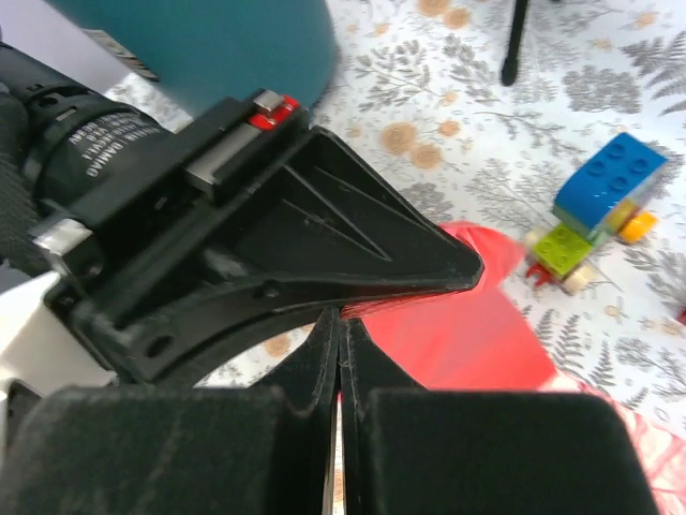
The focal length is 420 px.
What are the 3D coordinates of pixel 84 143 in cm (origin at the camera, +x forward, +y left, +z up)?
(13.3, 8.3, 3.8)

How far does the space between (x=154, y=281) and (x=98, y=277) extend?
0.54 inches

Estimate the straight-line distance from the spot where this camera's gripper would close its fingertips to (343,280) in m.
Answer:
0.02

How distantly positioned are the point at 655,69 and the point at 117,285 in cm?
48.7

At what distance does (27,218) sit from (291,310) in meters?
0.09

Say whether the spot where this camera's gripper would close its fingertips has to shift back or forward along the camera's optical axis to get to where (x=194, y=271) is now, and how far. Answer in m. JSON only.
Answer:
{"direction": "back", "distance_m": 0.027}

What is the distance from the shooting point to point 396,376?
87mm

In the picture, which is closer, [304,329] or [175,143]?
[175,143]

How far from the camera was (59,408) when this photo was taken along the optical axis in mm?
33

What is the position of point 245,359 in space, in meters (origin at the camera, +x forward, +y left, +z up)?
(0.447, 0.104, -0.104)

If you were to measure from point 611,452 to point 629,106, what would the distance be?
1.517 feet

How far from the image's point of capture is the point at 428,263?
0.15 meters

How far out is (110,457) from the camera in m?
0.03

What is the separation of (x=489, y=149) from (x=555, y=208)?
15.5cm

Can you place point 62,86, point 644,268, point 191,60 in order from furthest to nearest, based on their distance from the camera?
1. point 191,60
2. point 644,268
3. point 62,86

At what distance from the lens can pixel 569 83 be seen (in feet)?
1.36

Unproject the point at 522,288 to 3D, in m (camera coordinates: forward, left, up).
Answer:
(0.376, -0.160, -0.023)

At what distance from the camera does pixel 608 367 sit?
1.107 feet

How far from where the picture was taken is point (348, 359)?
0.10 meters

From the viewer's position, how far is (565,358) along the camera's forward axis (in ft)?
1.15

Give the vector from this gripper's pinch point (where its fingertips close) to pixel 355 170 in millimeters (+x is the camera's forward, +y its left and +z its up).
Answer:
(5, -6, 53)

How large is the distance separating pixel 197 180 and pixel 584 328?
0.34 m

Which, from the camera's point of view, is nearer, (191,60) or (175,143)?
(175,143)

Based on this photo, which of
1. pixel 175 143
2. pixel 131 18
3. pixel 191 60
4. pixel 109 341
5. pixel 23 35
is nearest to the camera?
pixel 109 341

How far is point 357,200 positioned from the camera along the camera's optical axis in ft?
0.51

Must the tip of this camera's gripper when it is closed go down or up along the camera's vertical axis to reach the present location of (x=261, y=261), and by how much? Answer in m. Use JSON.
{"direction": "up", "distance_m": 0.019}

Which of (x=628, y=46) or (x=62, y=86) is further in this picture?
(x=628, y=46)
